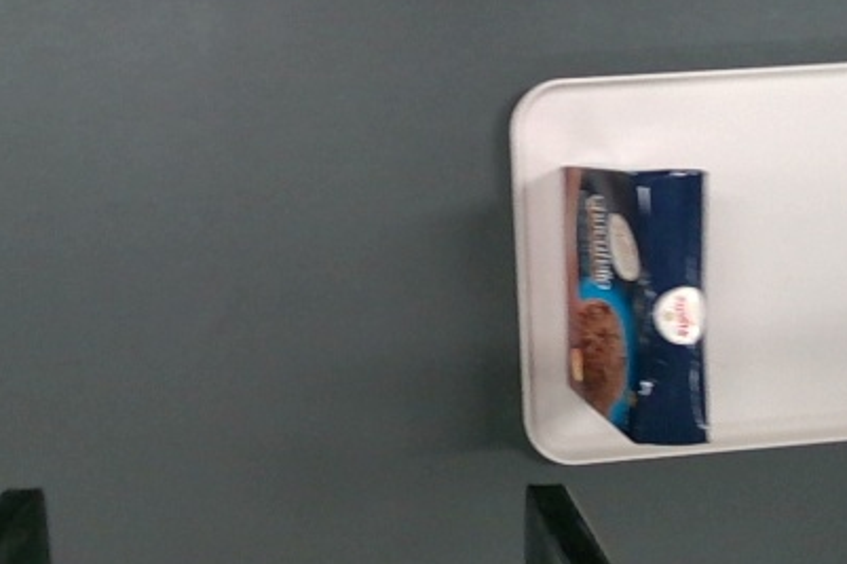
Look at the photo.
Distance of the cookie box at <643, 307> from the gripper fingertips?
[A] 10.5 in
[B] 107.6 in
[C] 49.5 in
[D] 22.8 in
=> A
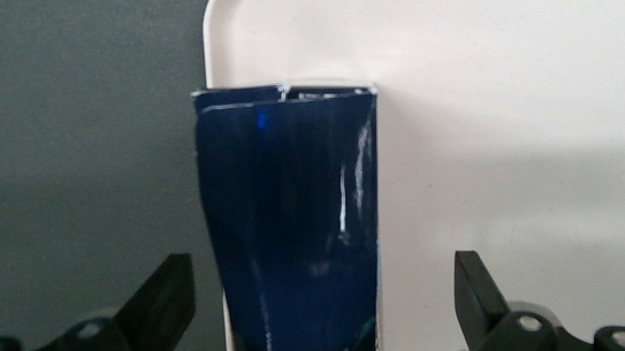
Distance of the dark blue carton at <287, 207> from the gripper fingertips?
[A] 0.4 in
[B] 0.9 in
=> B
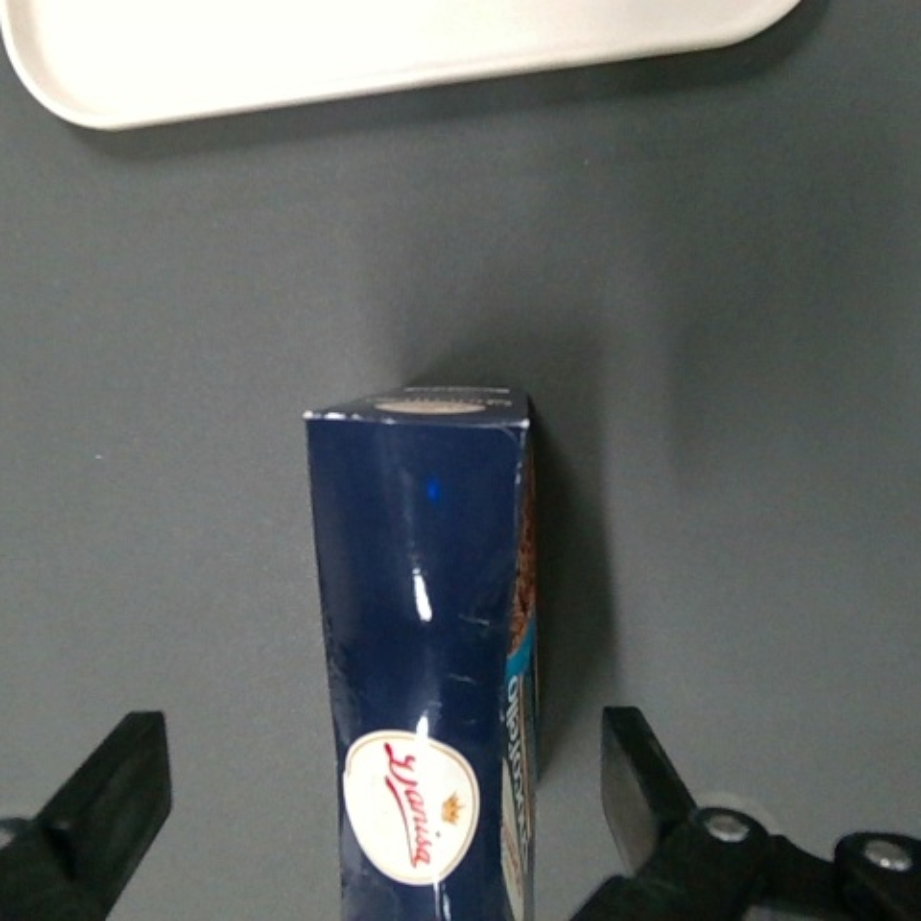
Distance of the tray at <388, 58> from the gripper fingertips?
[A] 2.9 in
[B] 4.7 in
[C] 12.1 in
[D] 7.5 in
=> D
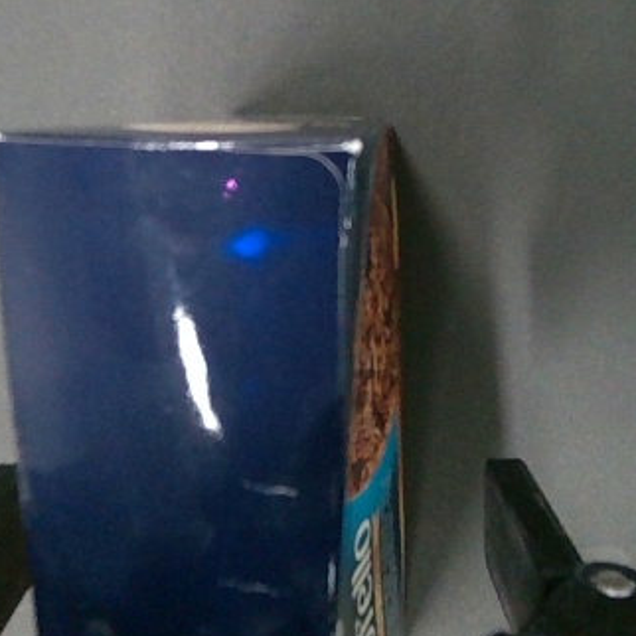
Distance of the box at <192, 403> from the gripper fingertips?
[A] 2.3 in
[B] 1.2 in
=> A
